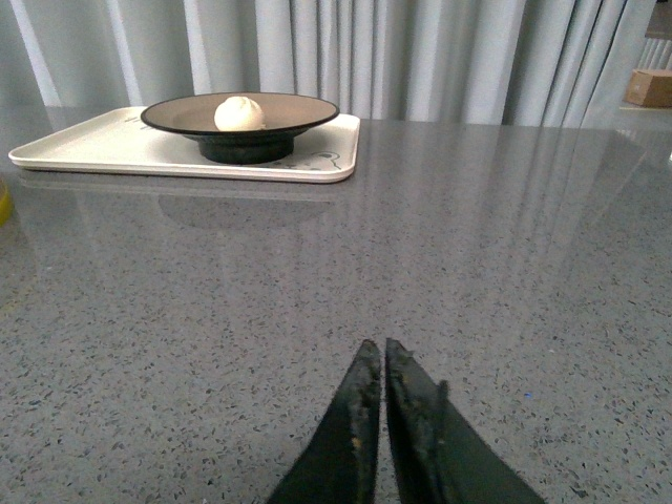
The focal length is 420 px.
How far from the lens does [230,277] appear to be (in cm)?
28.0

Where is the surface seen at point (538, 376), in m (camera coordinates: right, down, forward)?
(0.101, 0.060, 0.207)

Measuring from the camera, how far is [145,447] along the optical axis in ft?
0.557

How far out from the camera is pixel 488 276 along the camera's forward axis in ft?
0.940

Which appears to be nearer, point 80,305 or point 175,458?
point 175,458

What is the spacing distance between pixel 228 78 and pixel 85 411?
0.631 meters

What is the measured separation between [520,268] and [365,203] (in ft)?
0.501

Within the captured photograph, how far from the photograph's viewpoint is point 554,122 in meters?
0.682

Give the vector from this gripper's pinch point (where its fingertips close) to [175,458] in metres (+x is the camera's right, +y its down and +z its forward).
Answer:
(-0.072, 0.058, 0.066)

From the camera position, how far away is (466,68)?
0.676 metres

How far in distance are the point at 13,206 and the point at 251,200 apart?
0.693ft

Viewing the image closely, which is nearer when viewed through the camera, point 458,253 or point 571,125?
point 458,253

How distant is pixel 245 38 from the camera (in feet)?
2.217

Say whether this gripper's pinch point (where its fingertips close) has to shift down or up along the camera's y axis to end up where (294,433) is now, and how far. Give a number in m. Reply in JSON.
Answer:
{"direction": "down", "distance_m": 0.052}

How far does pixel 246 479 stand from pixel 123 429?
0.060m

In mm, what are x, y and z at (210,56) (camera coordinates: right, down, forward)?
(-200, -320, 660)

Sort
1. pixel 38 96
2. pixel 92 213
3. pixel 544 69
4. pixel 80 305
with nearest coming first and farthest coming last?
pixel 80 305, pixel 92 213, pixel 544 69, pixel 38 96

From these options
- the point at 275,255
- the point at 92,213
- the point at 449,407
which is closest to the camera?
the point at 449,407

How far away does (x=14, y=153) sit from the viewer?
1.501ft

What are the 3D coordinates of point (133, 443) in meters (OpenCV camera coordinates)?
(-0.084, 0.077, 0.171)

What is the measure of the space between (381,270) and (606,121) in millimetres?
611

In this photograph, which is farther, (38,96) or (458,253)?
(38,96)

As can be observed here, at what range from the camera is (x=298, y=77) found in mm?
675

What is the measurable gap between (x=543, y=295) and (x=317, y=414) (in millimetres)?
171

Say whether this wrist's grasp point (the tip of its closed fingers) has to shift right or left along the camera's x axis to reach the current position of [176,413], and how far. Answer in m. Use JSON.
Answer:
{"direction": "left", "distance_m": 0.079}

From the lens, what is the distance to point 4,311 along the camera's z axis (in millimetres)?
245

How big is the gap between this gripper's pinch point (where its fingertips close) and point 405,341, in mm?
134
